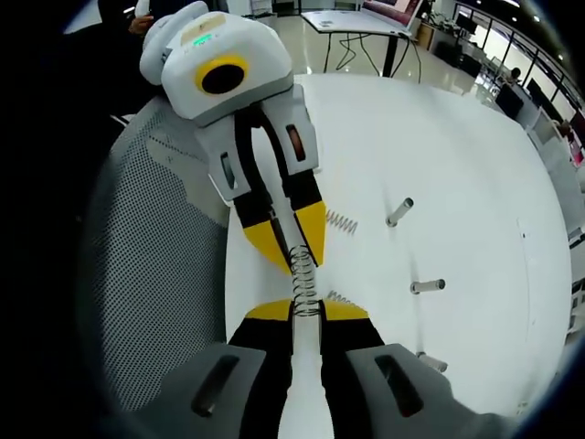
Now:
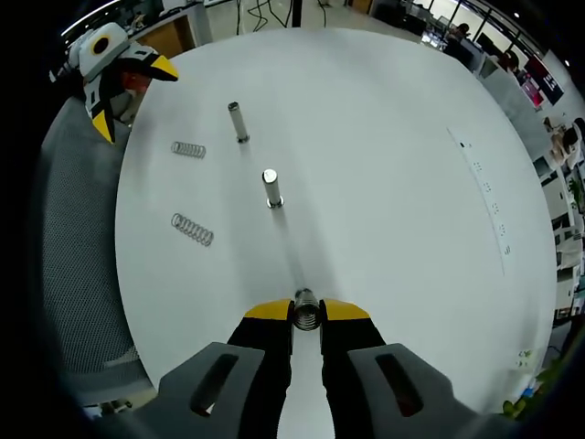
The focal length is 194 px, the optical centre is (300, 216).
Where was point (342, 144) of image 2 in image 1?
[457, 239]
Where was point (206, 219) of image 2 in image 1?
[357, 296]
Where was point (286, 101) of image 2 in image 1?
[419, 184]
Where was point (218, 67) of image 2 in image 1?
[340, 112]
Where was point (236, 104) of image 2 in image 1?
[410, 201]
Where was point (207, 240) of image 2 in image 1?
hidden
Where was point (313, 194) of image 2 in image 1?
hidden
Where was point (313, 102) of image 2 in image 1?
[438, 191]
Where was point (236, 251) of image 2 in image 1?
[381, 326]
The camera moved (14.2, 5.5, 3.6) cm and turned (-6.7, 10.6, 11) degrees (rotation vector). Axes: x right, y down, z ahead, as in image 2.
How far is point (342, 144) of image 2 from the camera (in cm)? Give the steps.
In image 1: (457, 239)
Lens distortion: too large to triangulate
Depth ~ 22.6 cm
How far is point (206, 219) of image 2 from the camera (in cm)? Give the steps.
In image 1: (357, 296)
Lens distortion: too large to triangulate
Depth ~ 19.0 cm
